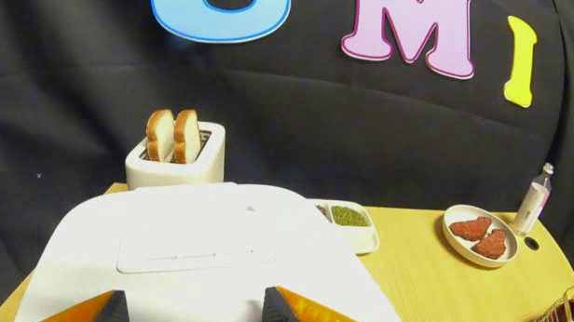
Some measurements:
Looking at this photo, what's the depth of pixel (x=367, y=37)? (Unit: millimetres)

Somewhere near 560 mm.

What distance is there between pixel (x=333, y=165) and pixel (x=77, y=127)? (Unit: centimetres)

About 58.3 cm, straight-line.

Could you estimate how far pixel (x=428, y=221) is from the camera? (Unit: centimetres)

The camera is 61.0 cm from pixel (x=428, y=221).

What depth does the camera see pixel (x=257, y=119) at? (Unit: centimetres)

It's about 60.4 cm away.

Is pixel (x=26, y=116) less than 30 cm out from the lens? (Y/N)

N

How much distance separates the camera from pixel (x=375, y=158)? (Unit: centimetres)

Maybe 66.0 cm.

